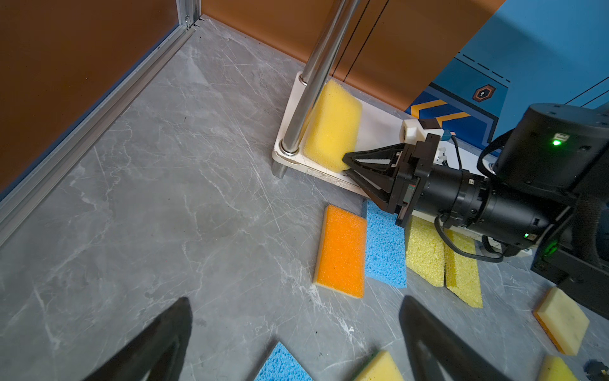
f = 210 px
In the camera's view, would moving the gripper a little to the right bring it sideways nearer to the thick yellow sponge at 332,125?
yes
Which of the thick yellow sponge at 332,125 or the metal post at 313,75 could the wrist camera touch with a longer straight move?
the thick yellow sponge
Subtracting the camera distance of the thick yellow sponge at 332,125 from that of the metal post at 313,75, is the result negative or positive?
negative
